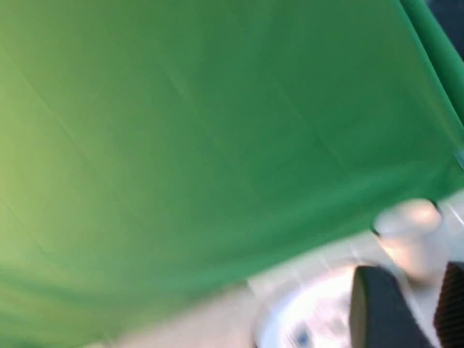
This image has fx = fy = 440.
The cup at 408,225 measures 6.7 cm across.
